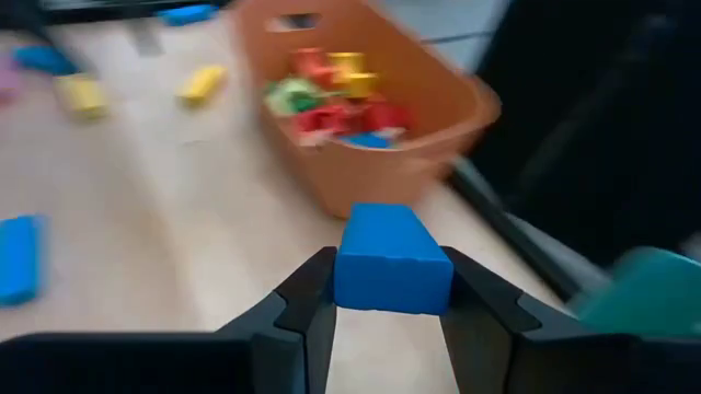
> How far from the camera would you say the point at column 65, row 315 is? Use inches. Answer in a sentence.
The camera is 10.6 inches from the point at column 65, row 315.
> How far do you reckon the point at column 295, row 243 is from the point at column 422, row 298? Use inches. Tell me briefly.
Close to 10.6 inches.
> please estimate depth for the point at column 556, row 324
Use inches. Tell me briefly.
2.4 inches.
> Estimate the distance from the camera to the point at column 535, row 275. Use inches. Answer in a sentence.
I'd say 14.5 inches.
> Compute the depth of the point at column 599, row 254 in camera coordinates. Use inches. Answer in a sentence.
It's about 55.1 inches away.
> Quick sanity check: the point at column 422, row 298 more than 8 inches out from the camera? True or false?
False
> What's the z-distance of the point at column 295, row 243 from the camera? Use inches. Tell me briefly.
Somewhere near 13.6 inches.
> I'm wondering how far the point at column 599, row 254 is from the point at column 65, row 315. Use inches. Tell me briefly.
Straight line: 65.2 inches.
